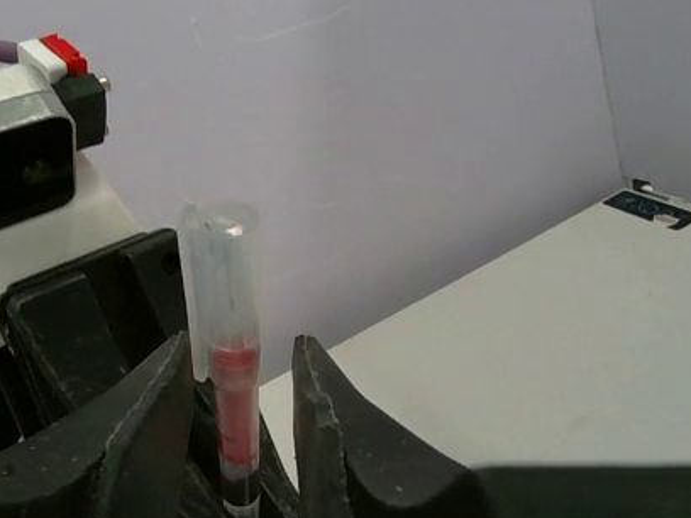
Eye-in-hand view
> Kindly provide the distance between the point at (x=95, y=302) and the point at (x=629, y=258). Measure in centimeters. Leave out the unit.
64.3
> From where this photo was taken, how far away is the point at (x=425, y=129), in centimeters? Leave out the unit.
75.4
> quick q: the point at (x=95, y=302) farther from cam than the point at (x=529, y=305)?
No.
> Guess how far the point at (x=254, y=112) is from the lens. Measure in centimeters. Leave out the unit.
67.5
